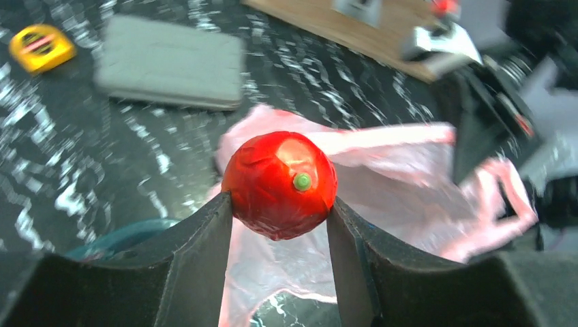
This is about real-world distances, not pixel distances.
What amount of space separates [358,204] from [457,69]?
0.194 meters

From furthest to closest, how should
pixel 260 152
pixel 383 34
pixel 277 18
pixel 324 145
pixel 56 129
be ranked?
pixel 383 34
pixel 277 18
pixel 56 129
pixel 324 145
pixel 260 152

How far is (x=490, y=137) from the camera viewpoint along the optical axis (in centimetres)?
31.8

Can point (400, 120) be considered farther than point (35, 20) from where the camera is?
Yes

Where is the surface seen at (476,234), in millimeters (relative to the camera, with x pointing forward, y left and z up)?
(311, -205, -73)

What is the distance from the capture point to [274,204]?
0.124m

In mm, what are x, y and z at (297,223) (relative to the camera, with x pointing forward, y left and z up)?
(129, -6, -25)

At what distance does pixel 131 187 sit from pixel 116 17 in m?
0.249

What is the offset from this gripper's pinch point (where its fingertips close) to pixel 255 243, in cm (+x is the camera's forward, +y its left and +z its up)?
(24.6, 3.5, -8.6)

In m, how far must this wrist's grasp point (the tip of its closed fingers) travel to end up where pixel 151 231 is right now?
0.240

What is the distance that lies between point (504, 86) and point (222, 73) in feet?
1.176

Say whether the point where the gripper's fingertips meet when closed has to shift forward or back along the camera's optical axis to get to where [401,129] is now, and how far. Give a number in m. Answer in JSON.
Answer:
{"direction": "forward", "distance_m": 0.163}

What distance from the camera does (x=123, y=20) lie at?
1.398 feet

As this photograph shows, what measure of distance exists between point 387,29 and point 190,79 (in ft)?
1.473

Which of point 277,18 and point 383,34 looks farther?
point 383,34

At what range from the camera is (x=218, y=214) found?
4.49 inches

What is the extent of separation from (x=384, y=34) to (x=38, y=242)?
0.695 m

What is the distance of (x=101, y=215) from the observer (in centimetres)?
38.7

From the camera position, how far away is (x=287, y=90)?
1.741ft

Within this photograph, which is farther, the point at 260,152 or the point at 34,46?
the point at 34,46

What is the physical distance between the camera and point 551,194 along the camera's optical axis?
1.660 feet

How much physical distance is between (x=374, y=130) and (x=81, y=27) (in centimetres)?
46.8

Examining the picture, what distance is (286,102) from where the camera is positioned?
52.2 cm

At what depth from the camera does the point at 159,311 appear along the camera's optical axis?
61 mm

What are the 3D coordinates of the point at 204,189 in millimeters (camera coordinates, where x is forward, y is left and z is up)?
(437, 118, -34)

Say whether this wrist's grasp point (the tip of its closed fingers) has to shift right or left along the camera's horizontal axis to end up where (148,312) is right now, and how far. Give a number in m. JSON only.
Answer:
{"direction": "left", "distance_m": 0.024}

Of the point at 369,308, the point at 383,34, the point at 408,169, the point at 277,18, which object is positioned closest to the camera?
the point at 369,308
